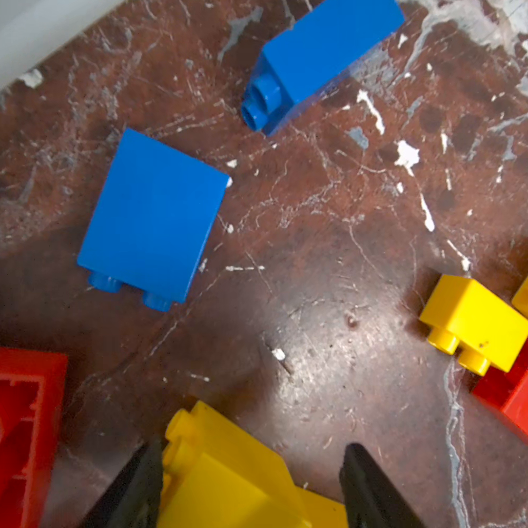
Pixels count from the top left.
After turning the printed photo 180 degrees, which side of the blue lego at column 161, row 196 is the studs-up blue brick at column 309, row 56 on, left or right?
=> left
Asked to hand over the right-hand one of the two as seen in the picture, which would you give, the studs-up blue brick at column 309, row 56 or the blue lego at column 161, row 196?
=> the studs-up blue brick
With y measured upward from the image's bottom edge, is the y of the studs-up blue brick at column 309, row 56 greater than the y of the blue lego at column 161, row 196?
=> yes
